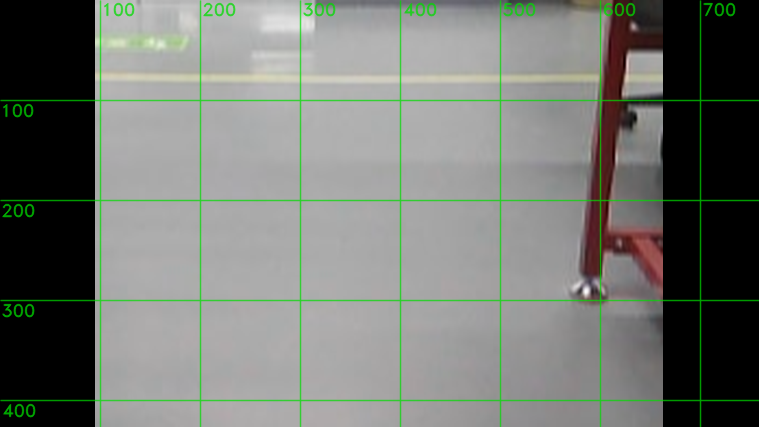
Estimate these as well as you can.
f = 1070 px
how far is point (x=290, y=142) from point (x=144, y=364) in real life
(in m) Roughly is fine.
1.4 metres
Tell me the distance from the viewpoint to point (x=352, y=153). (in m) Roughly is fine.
3.3 metres
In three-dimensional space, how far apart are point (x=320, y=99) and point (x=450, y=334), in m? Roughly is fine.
1.8 metres
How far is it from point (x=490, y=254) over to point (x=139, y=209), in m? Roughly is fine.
0.9 metres
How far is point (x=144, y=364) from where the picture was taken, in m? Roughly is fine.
2.0 metres
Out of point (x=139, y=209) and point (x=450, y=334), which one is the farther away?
Point (x=139, y=209)
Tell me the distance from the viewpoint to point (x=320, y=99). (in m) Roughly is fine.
3.8 metres
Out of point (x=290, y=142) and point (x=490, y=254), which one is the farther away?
Point (x=290, y=142)
